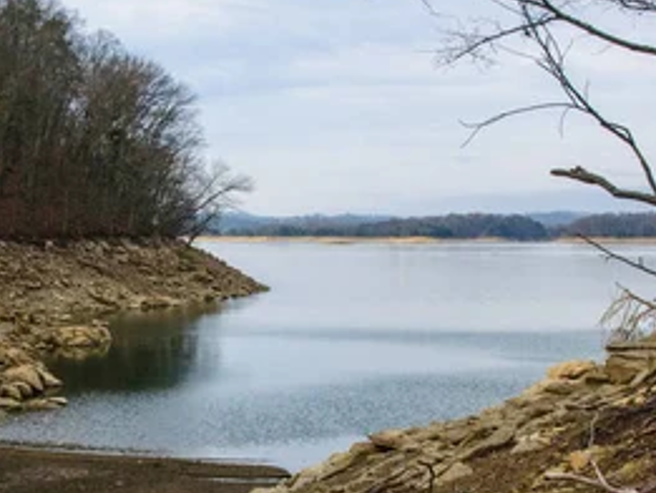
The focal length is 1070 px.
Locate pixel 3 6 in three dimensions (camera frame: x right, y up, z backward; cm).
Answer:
(-1679, 1237, -5552)

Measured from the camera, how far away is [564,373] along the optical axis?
12953 millimetres

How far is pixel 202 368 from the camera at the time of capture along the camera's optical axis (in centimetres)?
2827

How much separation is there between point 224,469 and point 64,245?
38.0 m

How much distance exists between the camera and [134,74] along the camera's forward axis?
6455 cm

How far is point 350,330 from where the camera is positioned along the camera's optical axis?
3948 centimetres

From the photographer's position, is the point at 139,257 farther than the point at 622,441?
Yes

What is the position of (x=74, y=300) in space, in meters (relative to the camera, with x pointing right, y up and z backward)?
(-10.33, -2.20, -43.00)

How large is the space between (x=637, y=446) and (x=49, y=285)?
3828cm

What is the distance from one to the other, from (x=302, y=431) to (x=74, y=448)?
426 cm

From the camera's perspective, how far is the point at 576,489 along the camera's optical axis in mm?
6270

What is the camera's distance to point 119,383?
2534 cm

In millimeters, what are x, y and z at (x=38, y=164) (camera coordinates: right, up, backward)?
(-14832, 4170, -54572)

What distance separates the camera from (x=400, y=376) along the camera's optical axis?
26.3m

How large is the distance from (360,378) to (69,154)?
3652cm

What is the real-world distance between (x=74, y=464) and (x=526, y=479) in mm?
9387

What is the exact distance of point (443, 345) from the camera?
110 feet

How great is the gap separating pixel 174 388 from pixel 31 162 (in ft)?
104

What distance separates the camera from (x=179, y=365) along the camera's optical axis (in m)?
28.7
